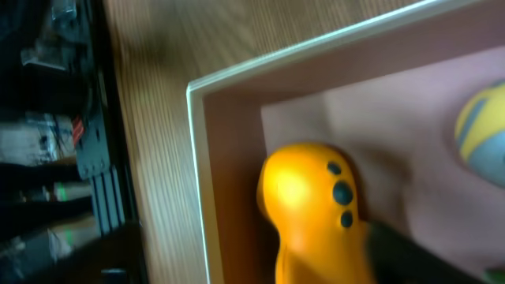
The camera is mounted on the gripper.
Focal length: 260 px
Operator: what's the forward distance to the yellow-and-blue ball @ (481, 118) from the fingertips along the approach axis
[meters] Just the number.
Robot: 0.041
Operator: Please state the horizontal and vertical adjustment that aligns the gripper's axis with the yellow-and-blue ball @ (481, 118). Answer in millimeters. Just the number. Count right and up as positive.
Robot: (108, 31)
